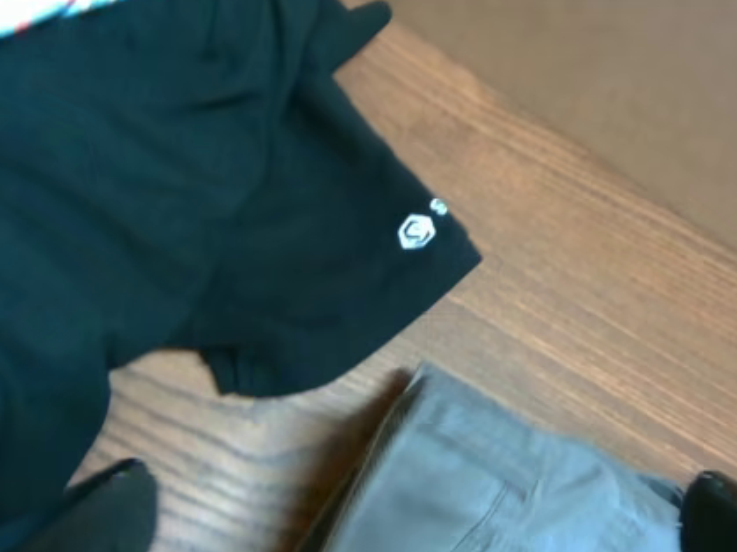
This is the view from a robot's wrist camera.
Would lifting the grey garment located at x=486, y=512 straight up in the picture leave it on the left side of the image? no
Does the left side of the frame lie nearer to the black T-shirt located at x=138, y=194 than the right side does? yes
